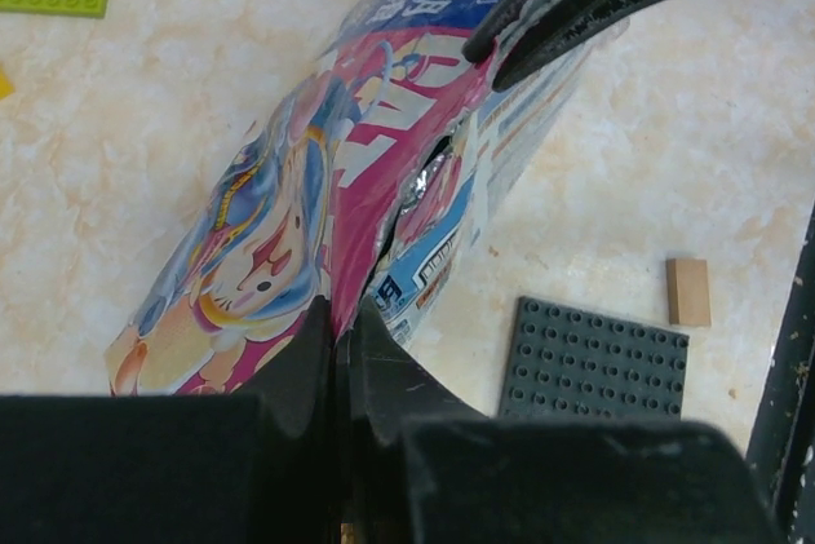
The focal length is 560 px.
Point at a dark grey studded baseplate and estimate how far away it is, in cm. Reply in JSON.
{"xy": [596, 366], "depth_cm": 40.6}
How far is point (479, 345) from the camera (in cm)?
42.1
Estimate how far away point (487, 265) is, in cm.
43.4
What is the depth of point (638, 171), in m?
0.449
